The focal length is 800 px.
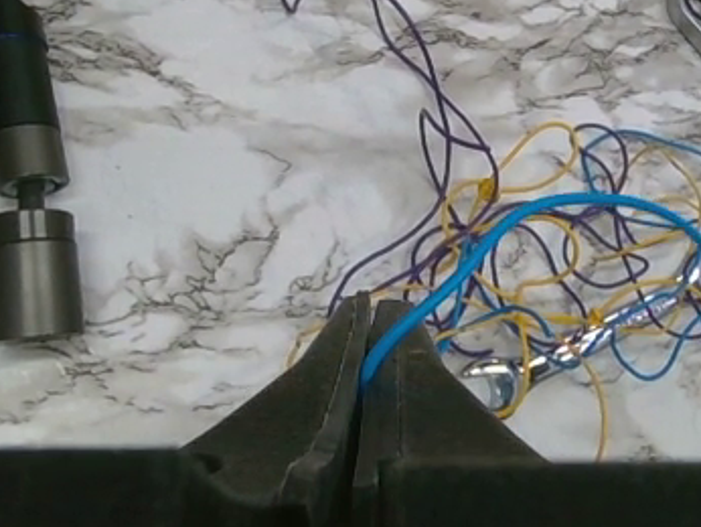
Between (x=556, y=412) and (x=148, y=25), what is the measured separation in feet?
0.722

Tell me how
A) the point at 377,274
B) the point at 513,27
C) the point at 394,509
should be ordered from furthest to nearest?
the point at 513,27 → the point at 377,274 → the point at 394,509

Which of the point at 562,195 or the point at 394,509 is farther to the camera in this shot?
the point at 562,195

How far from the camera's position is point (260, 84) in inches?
12.41

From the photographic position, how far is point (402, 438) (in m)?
0.082

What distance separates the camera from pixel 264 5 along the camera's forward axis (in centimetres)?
32.5

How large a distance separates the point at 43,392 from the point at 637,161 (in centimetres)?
26.2

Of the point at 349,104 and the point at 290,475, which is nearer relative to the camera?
the point at 290,475

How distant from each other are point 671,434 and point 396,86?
186mm

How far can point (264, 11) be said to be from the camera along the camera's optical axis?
324 mm

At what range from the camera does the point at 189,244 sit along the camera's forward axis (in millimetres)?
293

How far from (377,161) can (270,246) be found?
0.188ft

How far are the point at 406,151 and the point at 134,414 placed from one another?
0.144 meters

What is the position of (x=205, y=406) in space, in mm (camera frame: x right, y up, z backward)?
(-49, -49, -281)

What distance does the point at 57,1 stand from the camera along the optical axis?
0.302m

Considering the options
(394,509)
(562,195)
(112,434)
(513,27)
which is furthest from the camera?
(513,27)

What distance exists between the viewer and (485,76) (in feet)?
1.129

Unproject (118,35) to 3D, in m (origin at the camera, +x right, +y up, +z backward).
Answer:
(-0.088, 0.087, -0.305)

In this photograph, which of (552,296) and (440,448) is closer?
(440,448)

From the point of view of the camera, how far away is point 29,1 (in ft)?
0.983

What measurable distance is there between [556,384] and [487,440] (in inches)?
9.69

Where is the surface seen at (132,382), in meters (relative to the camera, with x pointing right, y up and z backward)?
(-0.073, -0.040, -0.276)

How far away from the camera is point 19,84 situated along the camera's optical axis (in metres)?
0.269
